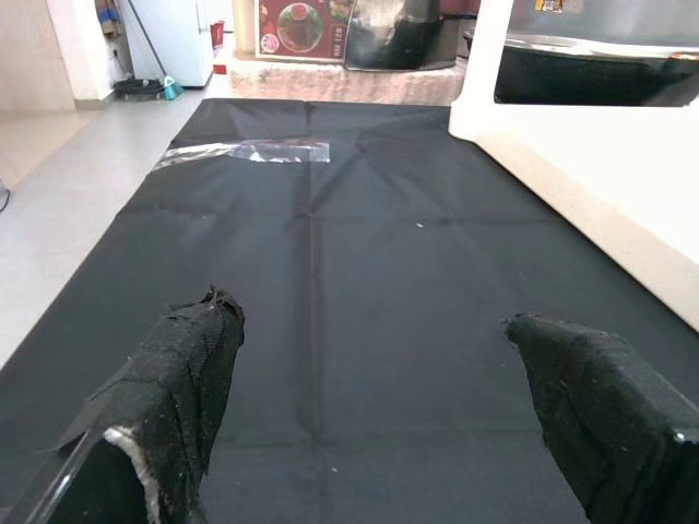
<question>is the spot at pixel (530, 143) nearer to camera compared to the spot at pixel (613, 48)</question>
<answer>Yes</answer>
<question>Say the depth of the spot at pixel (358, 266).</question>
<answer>311 millimeters</answer>
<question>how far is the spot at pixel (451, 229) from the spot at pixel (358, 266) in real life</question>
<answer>92 millimeters</answer>
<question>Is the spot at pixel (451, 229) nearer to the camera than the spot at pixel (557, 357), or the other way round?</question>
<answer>The spot at pixel (557, 357)</answer>
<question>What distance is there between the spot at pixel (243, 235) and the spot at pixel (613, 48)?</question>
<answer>596 millimeters</answer>
